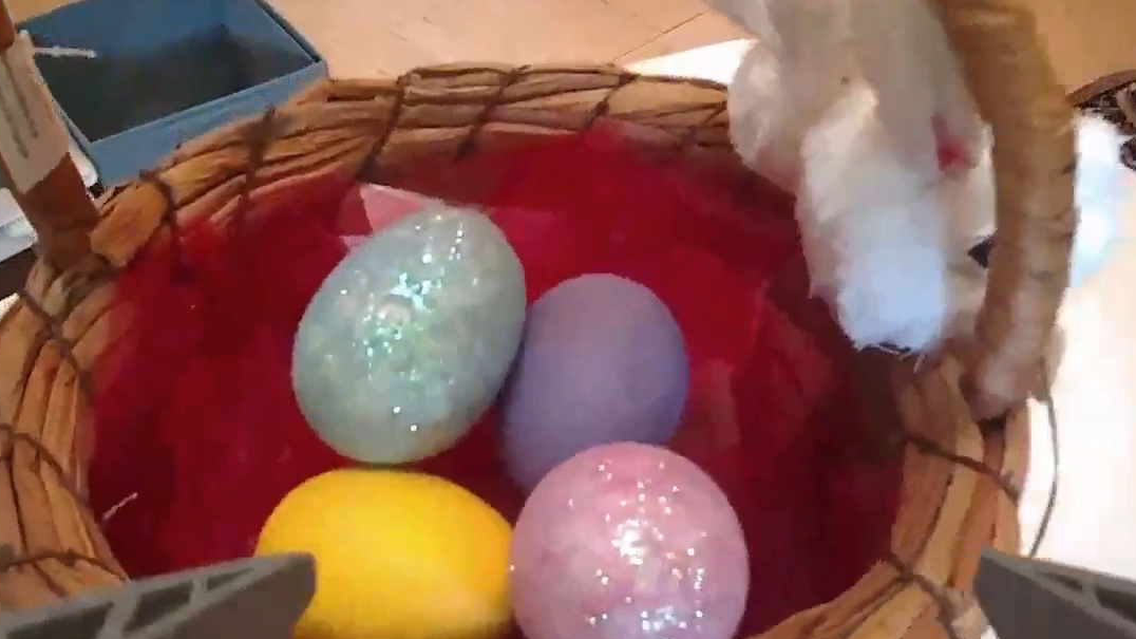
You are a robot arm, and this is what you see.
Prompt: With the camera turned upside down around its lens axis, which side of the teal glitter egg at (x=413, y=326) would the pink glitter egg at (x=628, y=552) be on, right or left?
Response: Left.

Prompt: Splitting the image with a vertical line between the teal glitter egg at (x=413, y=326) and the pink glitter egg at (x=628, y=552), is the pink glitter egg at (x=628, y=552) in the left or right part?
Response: Right.

